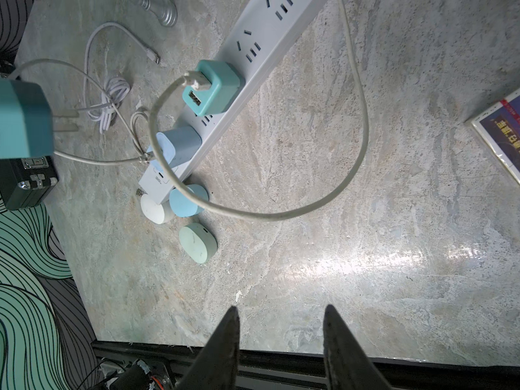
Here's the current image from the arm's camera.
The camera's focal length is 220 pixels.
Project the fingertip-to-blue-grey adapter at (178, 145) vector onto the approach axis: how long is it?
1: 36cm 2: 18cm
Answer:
2
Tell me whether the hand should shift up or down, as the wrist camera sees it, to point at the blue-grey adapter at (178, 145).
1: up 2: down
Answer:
1
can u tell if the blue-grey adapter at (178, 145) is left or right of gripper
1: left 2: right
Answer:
1
